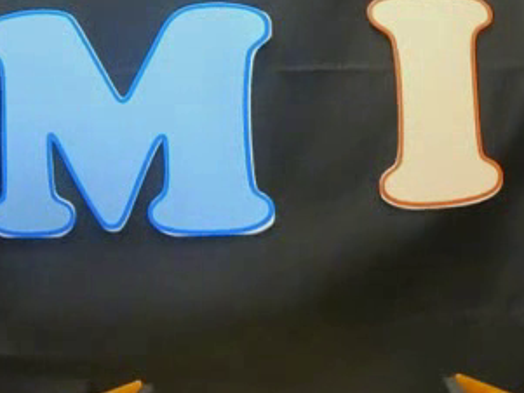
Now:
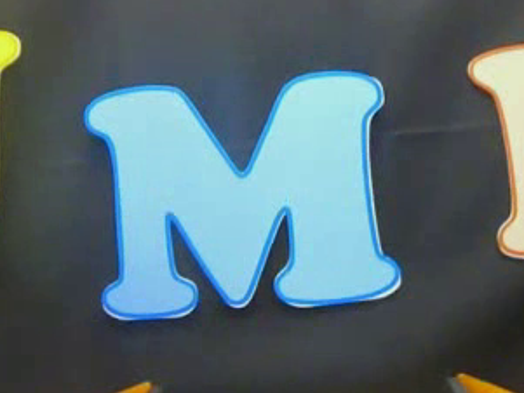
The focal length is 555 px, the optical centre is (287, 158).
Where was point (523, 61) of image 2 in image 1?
[426, 6]
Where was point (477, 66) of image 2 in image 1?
[377, 8]
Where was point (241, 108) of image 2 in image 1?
[128, 35]
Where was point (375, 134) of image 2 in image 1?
[259, 68]
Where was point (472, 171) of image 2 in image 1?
[360, 114]
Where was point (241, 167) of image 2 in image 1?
[122, 92]
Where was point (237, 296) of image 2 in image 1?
[112, 220]
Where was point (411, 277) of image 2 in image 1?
[286, 215]
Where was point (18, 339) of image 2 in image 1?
out of view
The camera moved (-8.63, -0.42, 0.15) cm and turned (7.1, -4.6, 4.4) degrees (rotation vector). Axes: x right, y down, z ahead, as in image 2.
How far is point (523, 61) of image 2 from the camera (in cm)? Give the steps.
In image 1: (426, 6)
Lens distortion: too large to triangulate
Depth by eye ≈ 62.9 cm
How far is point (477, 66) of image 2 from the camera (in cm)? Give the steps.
In image 1: (377, 8)
Lens distortion: too large to triangulate
Depth by eye ≈ 62.6 cm
